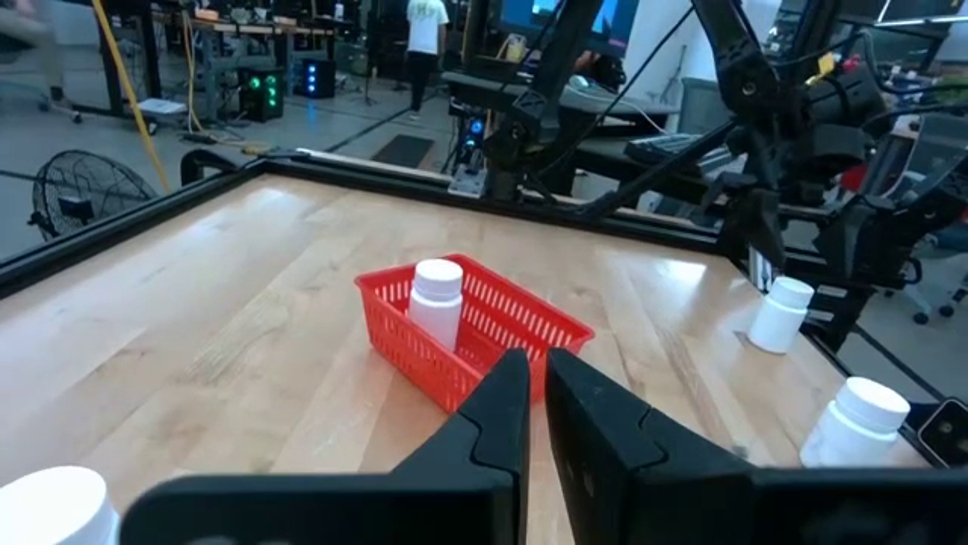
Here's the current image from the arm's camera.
Q1. Which direction should the bottle @ (434, 295) be nudged, right or left, to bring it sideways toward the cap @ (871, 403) in the picture?
A1. right

Q2. Is the x-value of the bottle @ (434, 295) larger than that of the cap @ (871, 403) in the image?
A2. no

